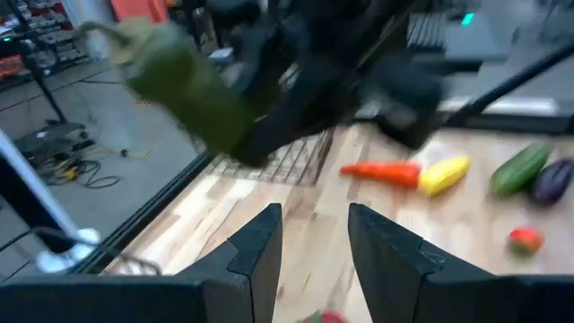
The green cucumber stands 0.039 meters high.
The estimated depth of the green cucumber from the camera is 0.455 meters.
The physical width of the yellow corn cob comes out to 0.042 meters.
